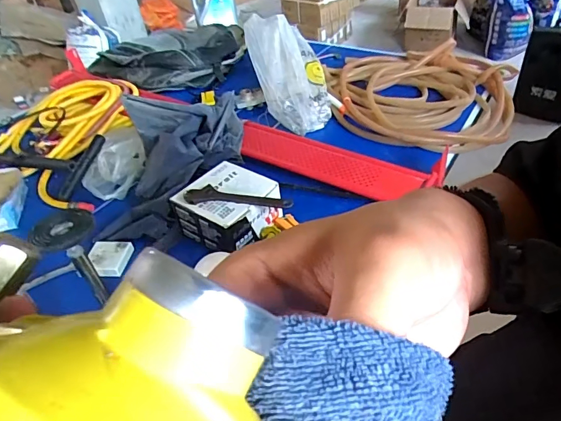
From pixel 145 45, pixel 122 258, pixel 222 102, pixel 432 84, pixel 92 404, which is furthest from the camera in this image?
pixel 145 45

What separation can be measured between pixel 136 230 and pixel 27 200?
0.472m

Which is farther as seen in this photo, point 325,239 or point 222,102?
point 222,102

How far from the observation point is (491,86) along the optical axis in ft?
5.230

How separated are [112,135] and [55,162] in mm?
179

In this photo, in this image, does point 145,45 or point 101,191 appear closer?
point 101,191

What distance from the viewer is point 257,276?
147mm

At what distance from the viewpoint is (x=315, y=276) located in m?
0.139

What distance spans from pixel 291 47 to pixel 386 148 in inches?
20.17

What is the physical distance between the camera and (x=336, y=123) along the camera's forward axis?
4.693 feet

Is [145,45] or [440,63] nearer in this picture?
[440,63]

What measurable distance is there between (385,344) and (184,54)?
6.267ft

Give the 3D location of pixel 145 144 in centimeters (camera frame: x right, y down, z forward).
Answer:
(-38.7, -19.1, 126.2)

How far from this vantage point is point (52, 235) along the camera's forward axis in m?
0.727

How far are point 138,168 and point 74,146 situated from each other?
1.029 feet

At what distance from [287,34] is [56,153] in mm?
871

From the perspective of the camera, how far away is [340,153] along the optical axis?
121.0cm

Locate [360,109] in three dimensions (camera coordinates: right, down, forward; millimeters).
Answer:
(286, -358, 1463)

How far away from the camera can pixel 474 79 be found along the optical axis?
1567mm

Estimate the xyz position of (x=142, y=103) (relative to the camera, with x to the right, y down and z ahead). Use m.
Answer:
(-0.357, -0.279, 1.133)

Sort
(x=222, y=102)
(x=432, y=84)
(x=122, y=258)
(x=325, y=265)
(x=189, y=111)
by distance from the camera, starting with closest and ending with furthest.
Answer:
(x=325, y=265) → (x=122, y=258) → (x=189, y=111) → (x=222, y=102) → (x=432, y=84)

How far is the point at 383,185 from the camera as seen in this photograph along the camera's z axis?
3.511 ft

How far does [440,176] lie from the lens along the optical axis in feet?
3.516
